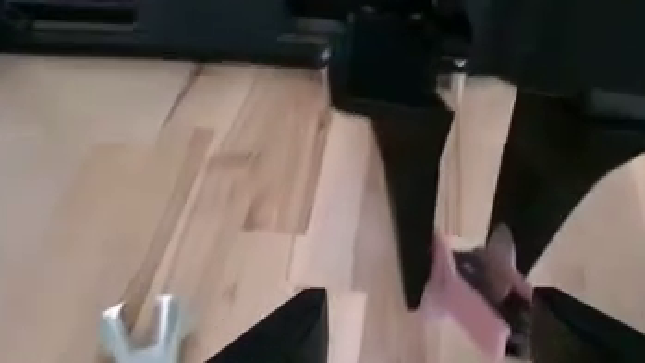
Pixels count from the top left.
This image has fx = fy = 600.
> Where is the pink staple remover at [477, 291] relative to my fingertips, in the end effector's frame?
right 1.6 centimeters, down 2.3 centimeters, forward 5.0 centimeters
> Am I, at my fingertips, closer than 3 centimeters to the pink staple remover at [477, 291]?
no
